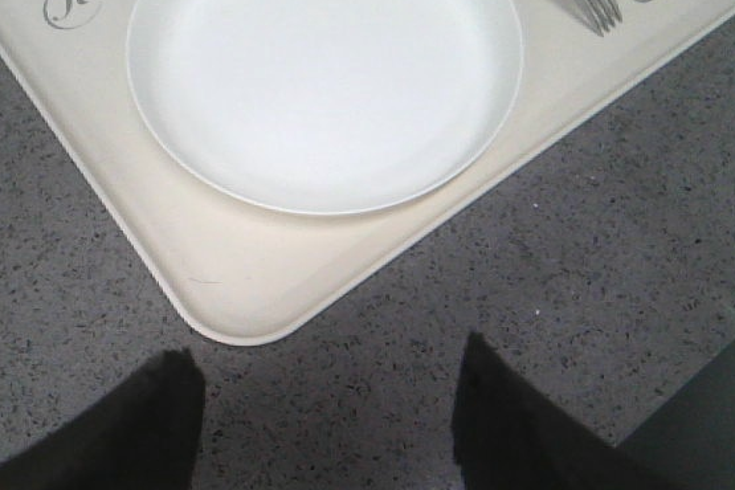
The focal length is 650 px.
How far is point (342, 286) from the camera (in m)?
0.275
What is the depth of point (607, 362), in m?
0.267
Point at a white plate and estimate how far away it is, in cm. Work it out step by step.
Position in the image: (326, 88)
Edge pixels: (131, 88), (517, 88)
Size in the image = 517 − 131 = 386 px
Real size ≈ 17.7 cm
Depth = focal length × real size ÷ size in the image = 650 × 17.7 ÷ 386 = 29.8 cm
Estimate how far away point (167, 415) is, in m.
0.102
